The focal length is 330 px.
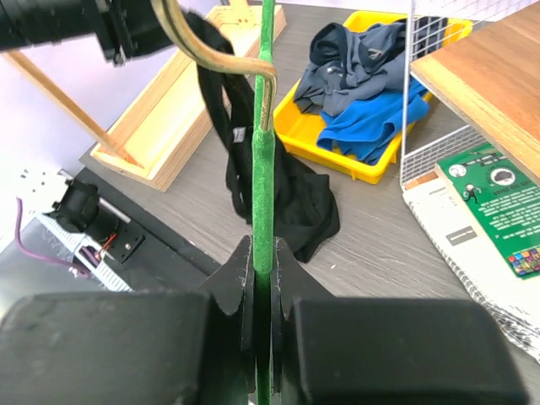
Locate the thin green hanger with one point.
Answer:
(263, 161)

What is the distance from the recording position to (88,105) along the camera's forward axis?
867 mm

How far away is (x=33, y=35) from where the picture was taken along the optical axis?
27.1 cm

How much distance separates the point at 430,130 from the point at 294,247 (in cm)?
32.4

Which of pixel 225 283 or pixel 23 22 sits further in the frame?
pixel 23 22

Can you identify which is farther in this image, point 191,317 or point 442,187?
point 442,187

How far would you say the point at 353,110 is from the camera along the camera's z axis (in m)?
0.54

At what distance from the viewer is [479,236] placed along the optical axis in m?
0.44

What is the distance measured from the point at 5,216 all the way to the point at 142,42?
75.1 centimetres

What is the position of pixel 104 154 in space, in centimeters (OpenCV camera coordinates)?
(-39.1, -11.1, 76.9)

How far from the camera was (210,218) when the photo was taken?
64.0 centimetres

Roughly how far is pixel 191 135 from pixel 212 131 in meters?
0.06

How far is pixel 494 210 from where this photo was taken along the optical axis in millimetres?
436

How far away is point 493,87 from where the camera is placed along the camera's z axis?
293 millimetres

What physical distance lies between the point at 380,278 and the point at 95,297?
495 mm

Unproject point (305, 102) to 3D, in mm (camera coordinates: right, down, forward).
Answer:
(67, -198, 658)

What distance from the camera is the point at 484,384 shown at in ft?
0.10

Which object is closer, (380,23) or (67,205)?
(67,205)
